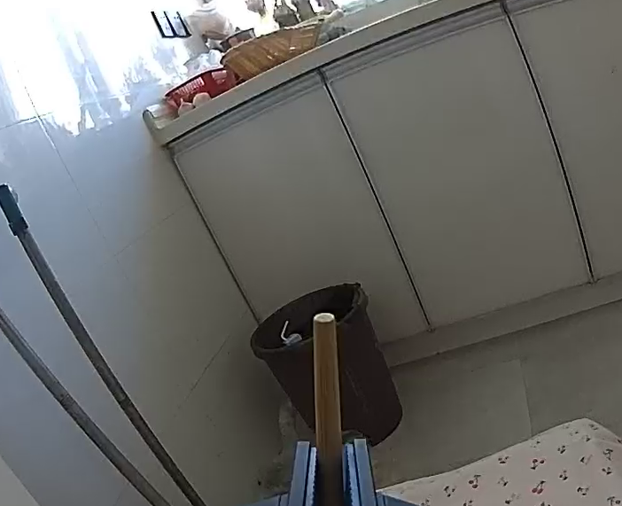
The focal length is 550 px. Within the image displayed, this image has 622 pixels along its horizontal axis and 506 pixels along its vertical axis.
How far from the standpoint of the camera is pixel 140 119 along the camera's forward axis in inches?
46.59

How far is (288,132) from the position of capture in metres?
1.16

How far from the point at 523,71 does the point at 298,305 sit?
701 mm

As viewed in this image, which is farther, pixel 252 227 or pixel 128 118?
pixel 252 227

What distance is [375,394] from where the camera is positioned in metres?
1.07

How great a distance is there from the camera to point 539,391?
3.316 ft

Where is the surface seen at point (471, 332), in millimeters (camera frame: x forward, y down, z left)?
(1244, 184, -380)

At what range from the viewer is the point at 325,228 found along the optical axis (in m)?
1.22

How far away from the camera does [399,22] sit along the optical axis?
1013mm

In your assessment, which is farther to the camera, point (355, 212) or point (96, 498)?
point (355, 212)

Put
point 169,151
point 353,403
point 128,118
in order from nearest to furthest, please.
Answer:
point 353,403 → point 128,118 → point 169,151

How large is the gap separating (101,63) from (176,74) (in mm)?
324

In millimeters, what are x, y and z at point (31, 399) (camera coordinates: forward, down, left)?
(670, 192, 392)

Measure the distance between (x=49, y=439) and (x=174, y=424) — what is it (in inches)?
11.73

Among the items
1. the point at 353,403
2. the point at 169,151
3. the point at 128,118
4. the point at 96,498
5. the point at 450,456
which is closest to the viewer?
the point at 96,498

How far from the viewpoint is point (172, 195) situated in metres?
1.20

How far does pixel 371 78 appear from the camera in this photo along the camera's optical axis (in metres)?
1.08

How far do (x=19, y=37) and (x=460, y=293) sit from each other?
3.535 feet

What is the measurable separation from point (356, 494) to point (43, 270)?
2.225ft

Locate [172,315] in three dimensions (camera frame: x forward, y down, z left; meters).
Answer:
(1.056, 0.121, 0.276)

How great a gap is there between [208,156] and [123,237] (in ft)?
1.03

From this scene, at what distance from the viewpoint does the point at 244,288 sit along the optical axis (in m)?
1.33

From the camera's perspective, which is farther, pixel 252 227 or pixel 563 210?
pixel 252 227
